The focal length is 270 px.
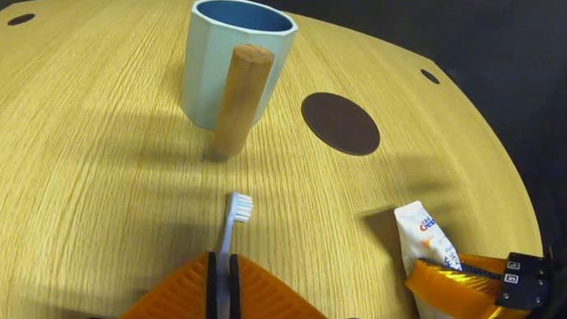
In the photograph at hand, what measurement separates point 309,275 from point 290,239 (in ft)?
0.111

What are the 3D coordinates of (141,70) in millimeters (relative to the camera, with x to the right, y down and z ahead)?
(-149, -111, 240)

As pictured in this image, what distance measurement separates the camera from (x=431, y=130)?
1.189 ft

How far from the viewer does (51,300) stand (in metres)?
0.096

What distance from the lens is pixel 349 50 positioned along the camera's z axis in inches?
17.17

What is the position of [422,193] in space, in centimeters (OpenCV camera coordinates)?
(15.9, 4.4, 26.8)

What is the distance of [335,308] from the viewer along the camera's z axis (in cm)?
16.5

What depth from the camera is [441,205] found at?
0.269 meters

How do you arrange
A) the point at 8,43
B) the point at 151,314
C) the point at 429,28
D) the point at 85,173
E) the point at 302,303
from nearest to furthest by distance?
the point at 151,314, the point at 302,303, the point at 85,173, the point at 8,43, the point at 429,28

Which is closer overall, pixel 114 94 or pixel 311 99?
pixel 114 94

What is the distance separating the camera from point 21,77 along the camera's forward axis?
0.175 metres

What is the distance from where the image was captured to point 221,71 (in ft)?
0.591

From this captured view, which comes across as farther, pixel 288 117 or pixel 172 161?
pixel 288 117

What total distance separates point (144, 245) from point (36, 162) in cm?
12.1

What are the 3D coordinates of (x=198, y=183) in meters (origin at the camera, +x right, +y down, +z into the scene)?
(-0.063, 0.021, 0.189)

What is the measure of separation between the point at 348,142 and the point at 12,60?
0.444 meters

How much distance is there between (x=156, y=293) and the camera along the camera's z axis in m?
0.091

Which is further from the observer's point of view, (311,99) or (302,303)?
(311,99)

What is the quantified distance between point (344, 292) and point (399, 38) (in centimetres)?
64.9

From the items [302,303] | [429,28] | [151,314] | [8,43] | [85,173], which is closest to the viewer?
[151,314]

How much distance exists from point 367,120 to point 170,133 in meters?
0.222

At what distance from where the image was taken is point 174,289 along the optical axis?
0.097m

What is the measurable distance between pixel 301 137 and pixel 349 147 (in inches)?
2.08
